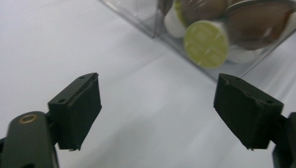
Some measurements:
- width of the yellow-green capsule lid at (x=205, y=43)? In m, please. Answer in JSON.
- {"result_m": 0.050}
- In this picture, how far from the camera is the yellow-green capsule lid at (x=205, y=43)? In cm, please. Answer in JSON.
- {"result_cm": 16.0}
